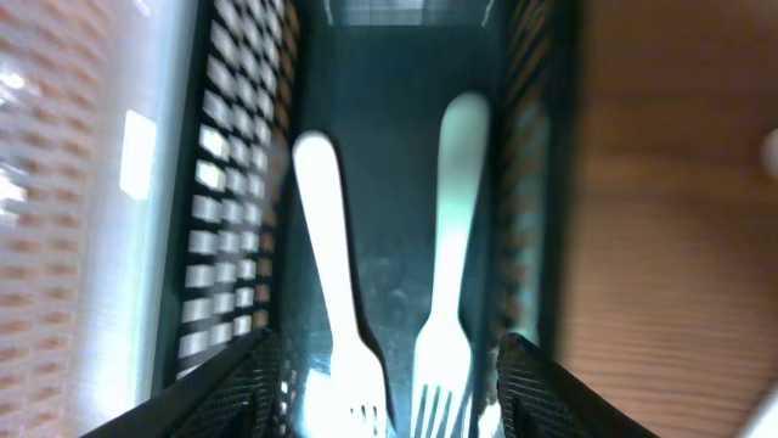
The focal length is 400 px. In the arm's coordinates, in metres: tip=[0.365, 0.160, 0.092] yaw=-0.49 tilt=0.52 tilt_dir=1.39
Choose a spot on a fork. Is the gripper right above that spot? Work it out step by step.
Fork: pixel (444, 354)
Where the gripper would land: (420, 303)
Offset right in the picture ~ 0.012 m
Offset up in the picture ~ -0.024 m
Picture right, in the arm's axes = (cos(yaw), sin(yaw)) = (cos(-0.49), sin(-0.49)) = (0.882, -0.471)
Picture up, in the arm's axes = (-sin(yaw), cos(yaw)) = (0.471, 0.882)
Move = offset right * picture right + offset up * picture up = 0.012 * (0.882, -0.471) + (-0.024) * (0.471, 0.882) = (-0.001, -0.027) m
New position = tip + move = (0.365, 0.160) + (-0.001, -0.027) = (0.364, 0.133) m
Distance to move = sqrt((-0.001)**2 + (-0.027)**2) = 0.027 m
Lined up (within 0.02 m)? 0.027 >= 0.02, so no
